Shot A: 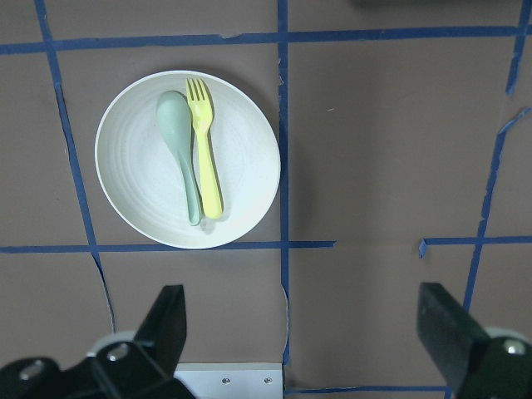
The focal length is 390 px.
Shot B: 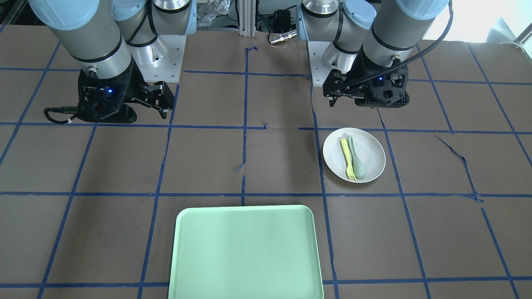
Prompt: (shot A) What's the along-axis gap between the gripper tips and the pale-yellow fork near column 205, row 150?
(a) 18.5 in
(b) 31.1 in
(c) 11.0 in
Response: (c) 11.0 in

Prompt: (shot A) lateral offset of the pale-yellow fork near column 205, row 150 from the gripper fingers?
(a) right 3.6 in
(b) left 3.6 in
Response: (b) left 3.6 in

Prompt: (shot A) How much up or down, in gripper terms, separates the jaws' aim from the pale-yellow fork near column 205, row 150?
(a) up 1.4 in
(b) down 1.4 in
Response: (a) up 1.4 in

